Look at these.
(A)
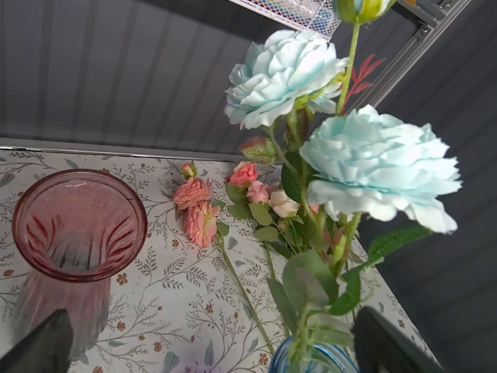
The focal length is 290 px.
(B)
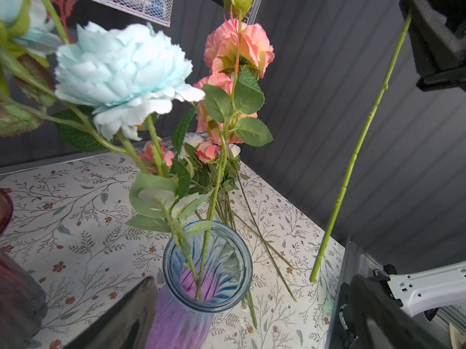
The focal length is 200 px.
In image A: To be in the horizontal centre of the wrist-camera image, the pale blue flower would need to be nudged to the left.
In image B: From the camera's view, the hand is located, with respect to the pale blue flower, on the right.
